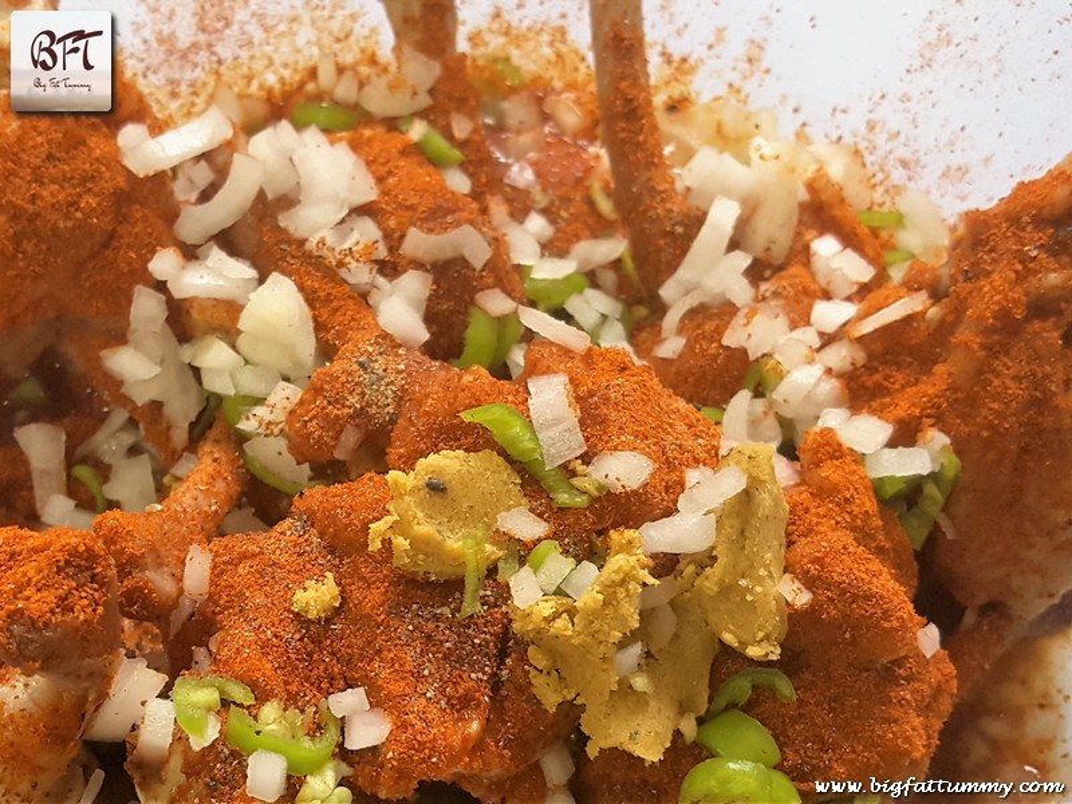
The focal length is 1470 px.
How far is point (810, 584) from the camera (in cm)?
21.6
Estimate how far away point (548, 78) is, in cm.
31.5
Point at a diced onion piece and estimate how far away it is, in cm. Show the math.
Location: (178, 144)
Endpoints: (126, 165), (229, 121)
Size in the image = sqrt((229 - 126)**2 + (165 - 121)**2) = 112 px
Real size ~ 1.9 cm
Distance = focal length * real size / size in the image = 1470 * 1.9 / 112 = 24.9 cm
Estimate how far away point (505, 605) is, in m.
0.209
